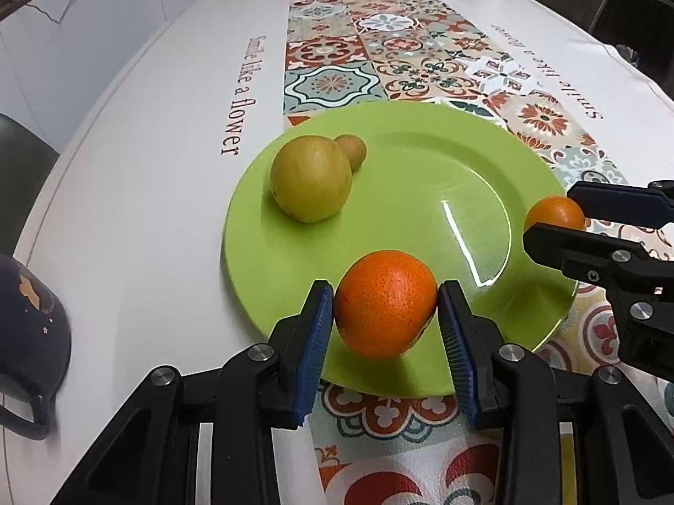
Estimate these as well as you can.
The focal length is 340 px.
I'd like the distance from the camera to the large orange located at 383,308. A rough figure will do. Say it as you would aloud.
Ten centimetres

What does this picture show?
Black robotic grippers hold round orange fruits over a green plate that has a yellowish round fruit and a small brown round item on it.

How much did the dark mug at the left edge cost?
Can't tell from the photo.

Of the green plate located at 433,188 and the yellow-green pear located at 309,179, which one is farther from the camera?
The green plate

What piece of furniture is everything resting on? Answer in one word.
Table

